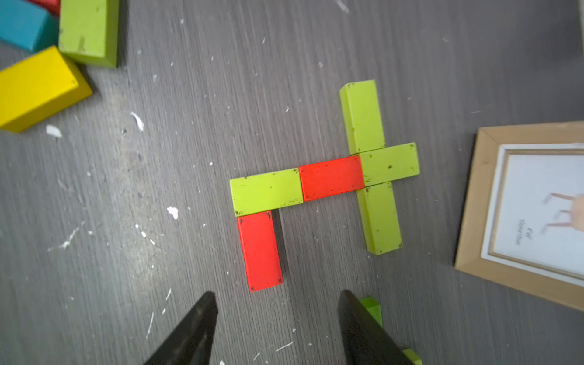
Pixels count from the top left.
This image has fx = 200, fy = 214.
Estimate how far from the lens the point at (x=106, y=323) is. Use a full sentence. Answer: Along the camera's viewing axis, the point at (x=106, y=323) is 0.166 m out.
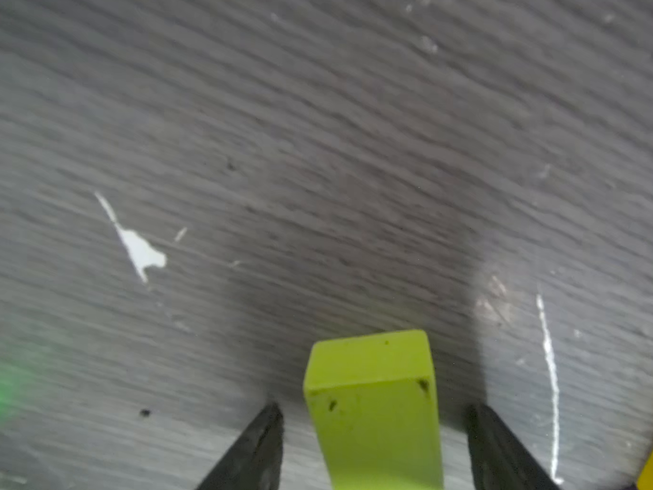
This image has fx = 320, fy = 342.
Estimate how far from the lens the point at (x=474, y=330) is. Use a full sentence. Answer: Along the camera's viewing axis, the point at (x=474, y=330) is 0.077 m out.
